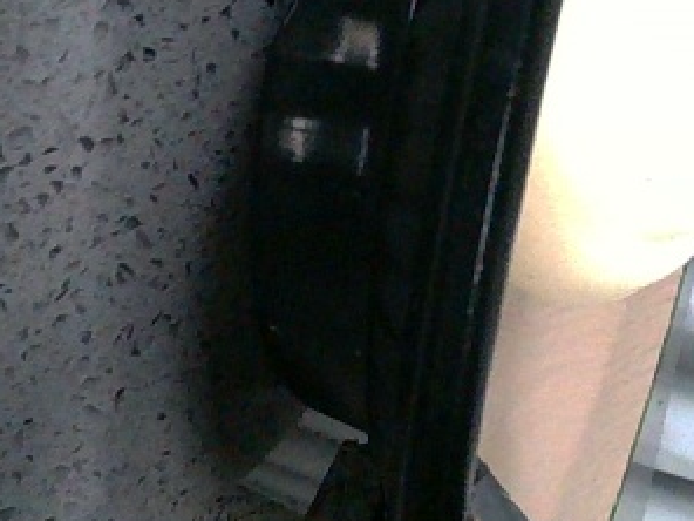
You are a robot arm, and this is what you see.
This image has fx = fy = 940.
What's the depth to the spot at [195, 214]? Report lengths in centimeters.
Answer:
approximately 12.9 cm
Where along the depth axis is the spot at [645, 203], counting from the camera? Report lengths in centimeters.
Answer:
approximately 11.9 cm
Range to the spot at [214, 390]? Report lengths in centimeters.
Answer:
approximately 14.1 cm
